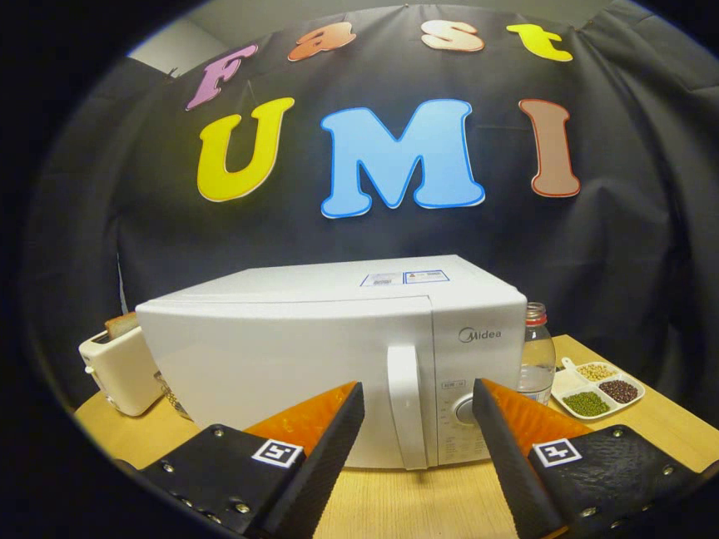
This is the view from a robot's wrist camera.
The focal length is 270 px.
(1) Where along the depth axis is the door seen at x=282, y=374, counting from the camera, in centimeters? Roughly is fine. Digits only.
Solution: 20
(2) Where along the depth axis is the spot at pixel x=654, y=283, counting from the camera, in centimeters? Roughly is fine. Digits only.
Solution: 36
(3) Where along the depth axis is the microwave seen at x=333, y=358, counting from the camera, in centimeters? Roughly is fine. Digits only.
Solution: 19
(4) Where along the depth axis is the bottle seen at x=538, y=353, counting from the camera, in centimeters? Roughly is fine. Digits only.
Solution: 21
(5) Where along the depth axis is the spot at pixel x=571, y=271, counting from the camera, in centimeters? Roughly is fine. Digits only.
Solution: 48
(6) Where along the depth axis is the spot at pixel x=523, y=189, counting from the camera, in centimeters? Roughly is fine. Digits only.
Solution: 47
